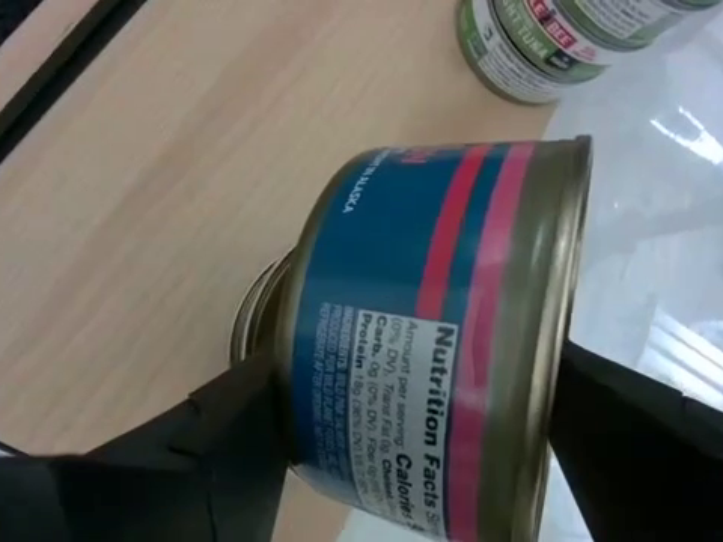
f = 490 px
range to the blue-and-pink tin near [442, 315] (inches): 3.0
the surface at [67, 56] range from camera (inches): 8.7
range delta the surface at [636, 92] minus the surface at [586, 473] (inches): 12.2
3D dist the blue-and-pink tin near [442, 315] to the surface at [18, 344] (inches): 7.6
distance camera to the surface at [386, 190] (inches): 3.5
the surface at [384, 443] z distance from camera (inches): 3.2
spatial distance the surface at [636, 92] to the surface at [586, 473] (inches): 15.9
